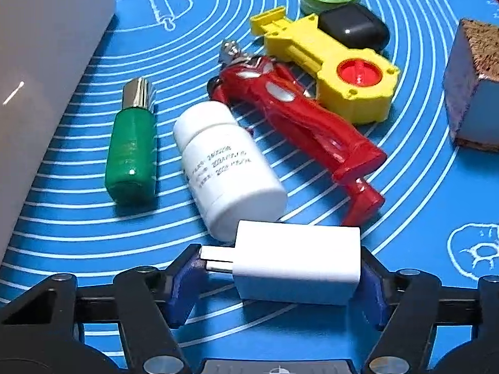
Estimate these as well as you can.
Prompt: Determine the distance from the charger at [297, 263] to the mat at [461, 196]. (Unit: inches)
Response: Somewhere around 4.4 inches.

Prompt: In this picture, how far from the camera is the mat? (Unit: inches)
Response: I'd say 7.3 inches.

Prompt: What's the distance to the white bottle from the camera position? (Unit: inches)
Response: Roughly 6.0 inches.

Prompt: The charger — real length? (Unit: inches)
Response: That's around 2.1 inches.

